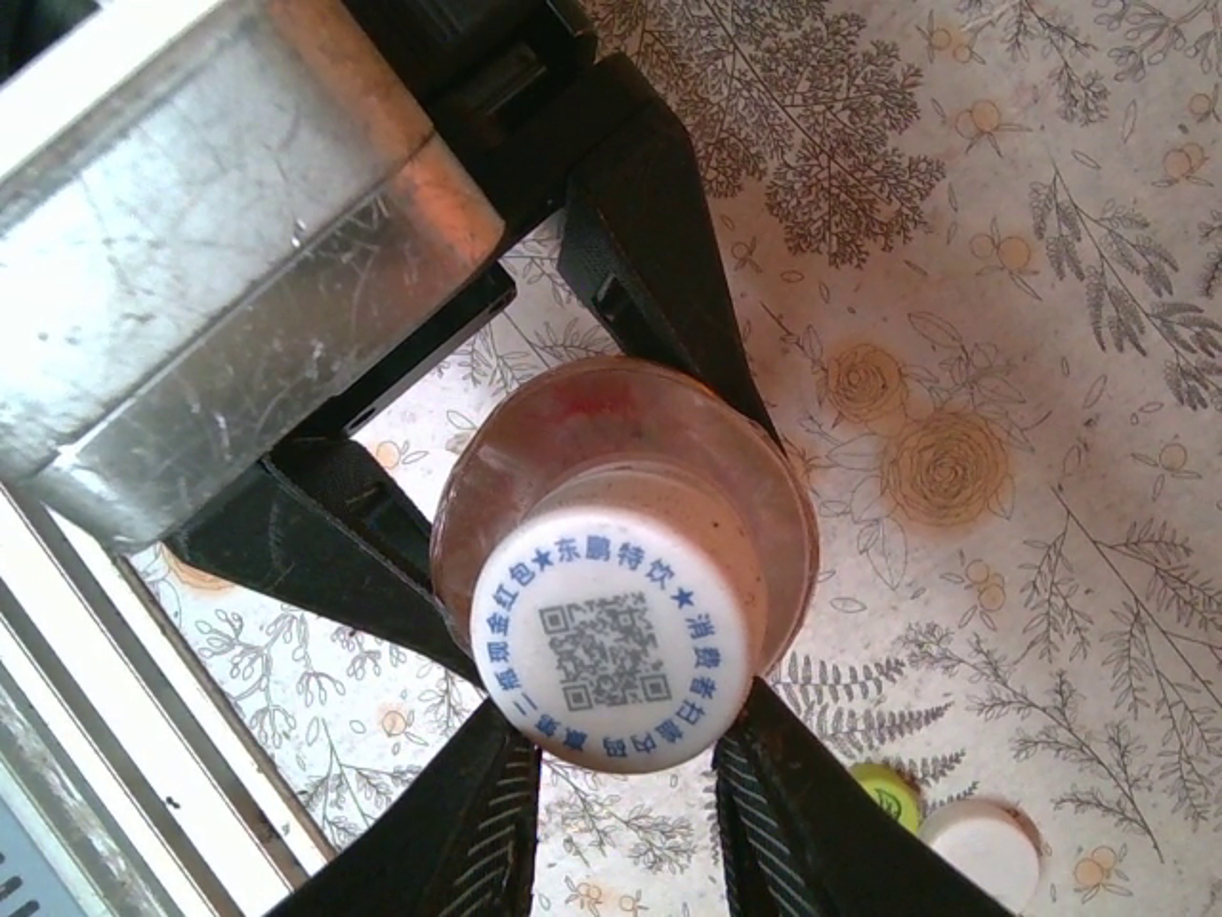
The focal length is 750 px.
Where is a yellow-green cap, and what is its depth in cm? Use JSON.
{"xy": [888, 784], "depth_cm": 26.0}
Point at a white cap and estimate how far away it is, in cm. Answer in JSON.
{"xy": [617, 606], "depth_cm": 7.5}
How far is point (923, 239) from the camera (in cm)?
25.4
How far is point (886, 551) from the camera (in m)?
0.259
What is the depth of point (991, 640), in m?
0.259
